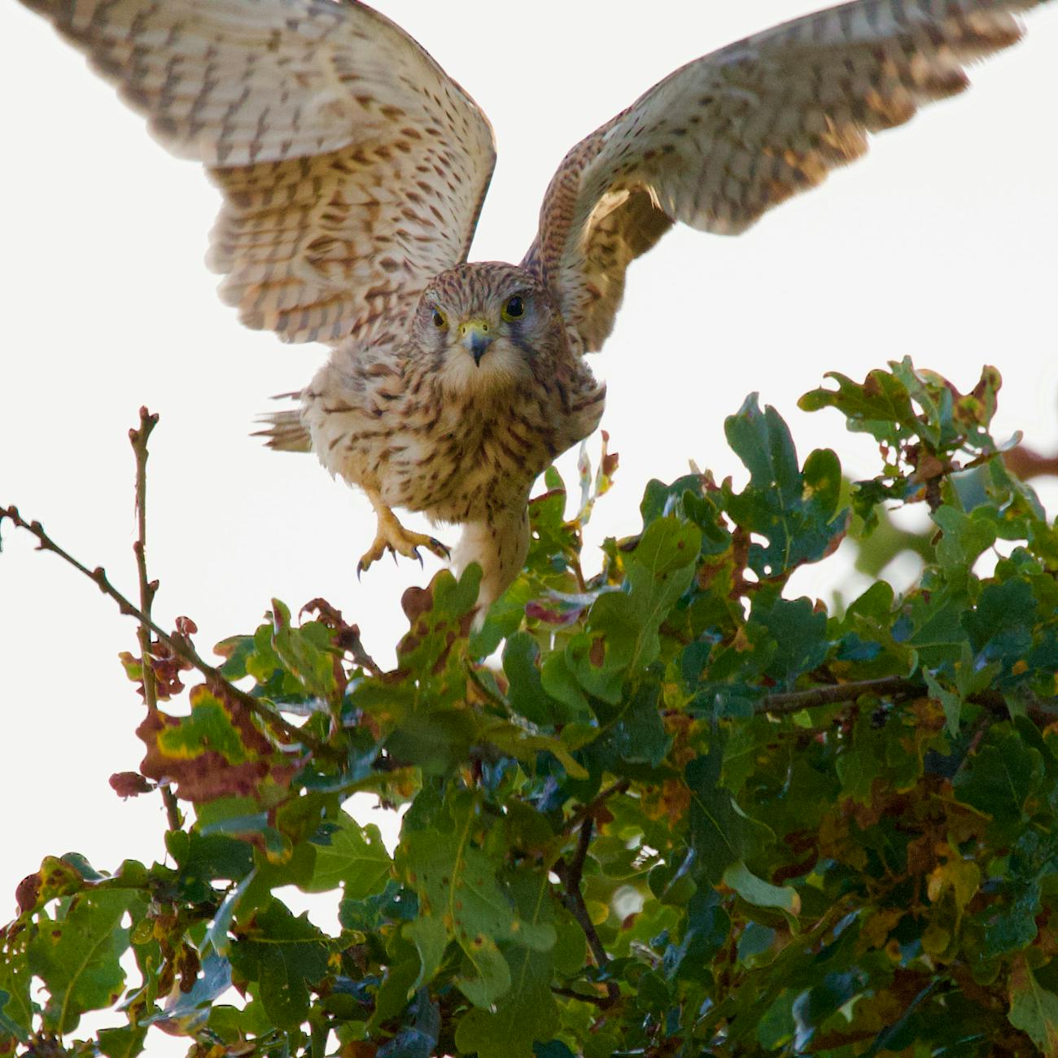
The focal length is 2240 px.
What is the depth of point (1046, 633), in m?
0.63
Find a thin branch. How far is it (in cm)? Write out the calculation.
Position in the image: (148, 585)
Edge pixels: (142, 408), (170, 829)
Size in pixels = √((170 − 142)² + (829 − 408)²) = 422 px
True size ≈ 11.3 cm
Depth = focal length × true size ÷ size in pixels = 2240 × 11.3 ÷ 422 = 60.0 cm
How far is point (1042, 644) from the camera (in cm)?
62.5
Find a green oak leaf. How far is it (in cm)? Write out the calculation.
Position in the image: (80, 956)
Edge pixels: (54, 1032), (104, 889)
Size in pixels = √((104 − 54)² + (1032 − 889)²) = 151 px
True size ≈ 4.3 cm
Depth = focal length × true size ÷ size in pixels = 2240 × 4.3 ÷ 151 = 63.8 cm
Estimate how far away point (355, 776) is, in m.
0.56
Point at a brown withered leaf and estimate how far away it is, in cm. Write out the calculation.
Position in the image: (212, 750)
Edge pixels: (137, 733), (297, 767)
Size in pixels = √((297 − 137)² + (767 − 733)²) = 164 px
True size ≈ 4.2 cm
Depth = focal length × true size ÷ size in pixels = 2240 × 4.2 ÷ 164 = 57.4 cm
